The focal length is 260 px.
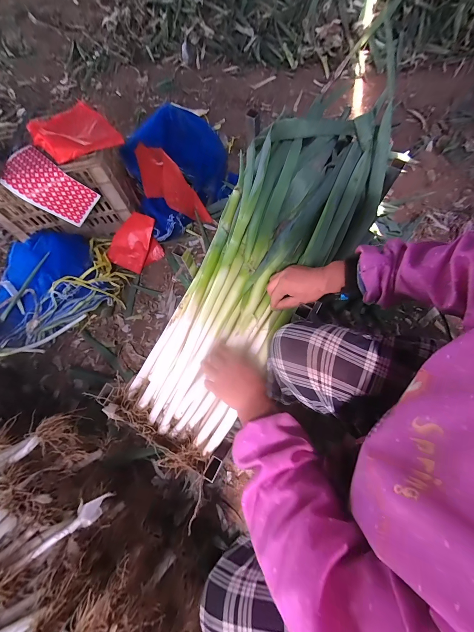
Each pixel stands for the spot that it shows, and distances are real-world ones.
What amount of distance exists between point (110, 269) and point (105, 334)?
0.246 meters

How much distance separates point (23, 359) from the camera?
916 millimetres

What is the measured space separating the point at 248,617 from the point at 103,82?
2.313m

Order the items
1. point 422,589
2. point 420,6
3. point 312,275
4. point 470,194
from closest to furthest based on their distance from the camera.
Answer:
point 422,589 < point 312,275 < point 470,194 < point 420,6

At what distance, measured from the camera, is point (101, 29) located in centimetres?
170.8

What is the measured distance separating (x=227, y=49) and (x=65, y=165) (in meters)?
1.424

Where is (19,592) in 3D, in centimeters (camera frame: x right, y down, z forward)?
(-38.9, 49.4, 46.5)

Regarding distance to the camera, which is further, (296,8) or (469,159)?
(296,8)

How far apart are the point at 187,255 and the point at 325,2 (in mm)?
2062

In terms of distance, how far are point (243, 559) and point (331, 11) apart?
2.429 m

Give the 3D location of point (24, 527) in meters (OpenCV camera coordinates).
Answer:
(-0.416, 0.415, 0.508)

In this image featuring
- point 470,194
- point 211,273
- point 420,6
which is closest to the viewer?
point 211,273

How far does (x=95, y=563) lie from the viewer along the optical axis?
0.492 m

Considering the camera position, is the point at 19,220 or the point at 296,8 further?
the point at 296,8

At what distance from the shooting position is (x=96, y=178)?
0.882m

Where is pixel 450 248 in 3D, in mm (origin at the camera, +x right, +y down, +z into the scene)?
(291, -92, 354)

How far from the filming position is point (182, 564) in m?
0.600

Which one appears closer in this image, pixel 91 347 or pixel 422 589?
pixel 422 589

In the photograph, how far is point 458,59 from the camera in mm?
1373

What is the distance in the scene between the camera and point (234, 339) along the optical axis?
54.1cm

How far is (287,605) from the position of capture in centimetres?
23.3

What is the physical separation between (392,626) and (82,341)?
3.333ft

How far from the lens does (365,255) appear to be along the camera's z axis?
1.331 ft
